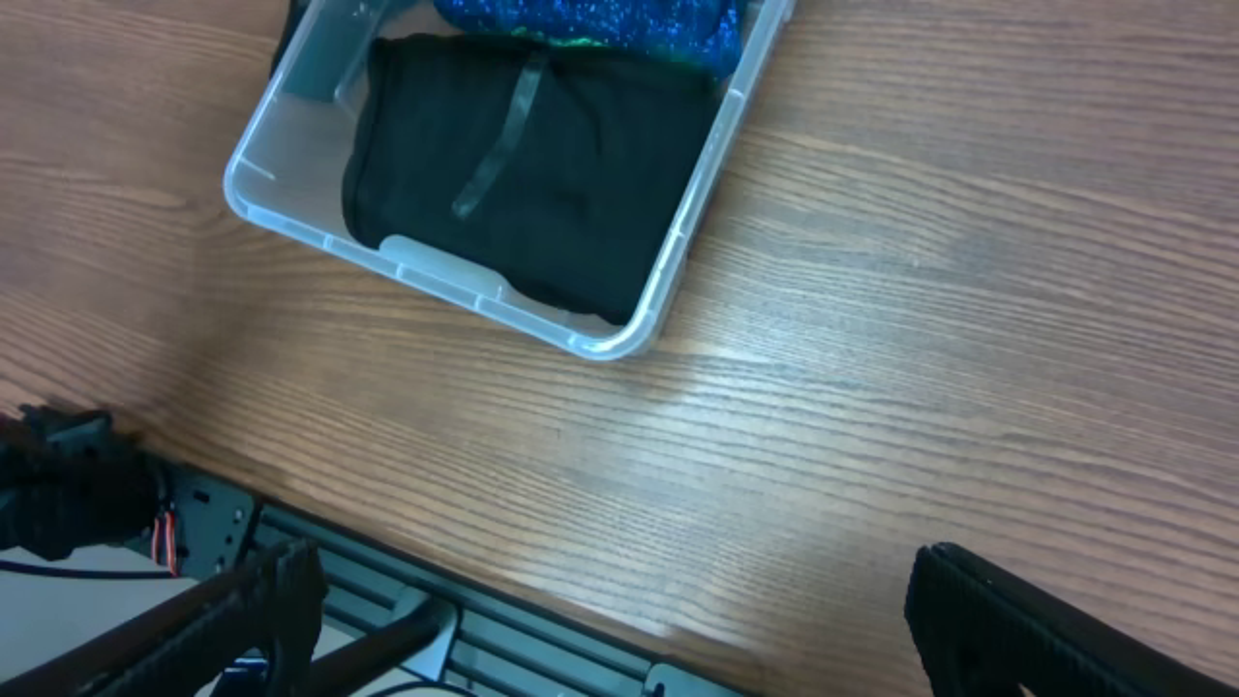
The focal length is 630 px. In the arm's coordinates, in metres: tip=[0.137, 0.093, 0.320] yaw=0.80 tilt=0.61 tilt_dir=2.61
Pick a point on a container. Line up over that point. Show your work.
Container: pixel (666, 272)
Spot straight below the gripper: (699, 478)
Error right in the image ≈ -0.009 m
Error up in the image ≈ 0.107 m
Image right, in the arm's axes = (cos(yaw), sin(yaw)) = (cos(0.80), sin(0.80)) = (0.697, 0.717)
Image up, in the arm's axes = (-sin(yaw), cos(yaw)) = (-0.717, 0.697)
Move = error right * image right + error up * image up = -0.009 * (0.697, 0.717) + 0.107 * (-0.717, 0.697) = (-0.083, 0.068) m
Goal = tip + move = (0.137, 0.093) + (-0.083, 0.068) = (0.054, 0.161) m
Length of the move = sqrt((-0.083)^2 + 0.068^2) = 0.107 m
Already lined up (within 0.02 m)? 0.107 >= 0.02, so no
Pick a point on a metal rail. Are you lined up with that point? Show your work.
Metal rail: pixel (562, 639)
Spot straight below the gripper: (699, 478)
Error right in the image ≈ -0.088 m
Error up in the image ≈ -0.102 m
Image right, in the arm's axes = (cos(yaw), sin(yaw)) = (cos(0.80), sin(0.80)) = (0.697, 0.717)
Image up, in the arm's axes = (-sin(yaw), cos(yaw)) = (-0.717, 0.697)
Move = error right * image right + error up * image up = -0.088 * (0.697, 0.717) + (-0.102) * (-0.717, 0.697) = (0.012, -0.134) m
Goal = tip + move = (0.137, 0.093) + (0.012, -0.134) = (0.149, -0.041) m
Length of the move = sqrt(0.012^2 + (-0.134)^2) = 0.135 m
Lined up (within 0.02 m)? 0.135 >= 0.02, so no
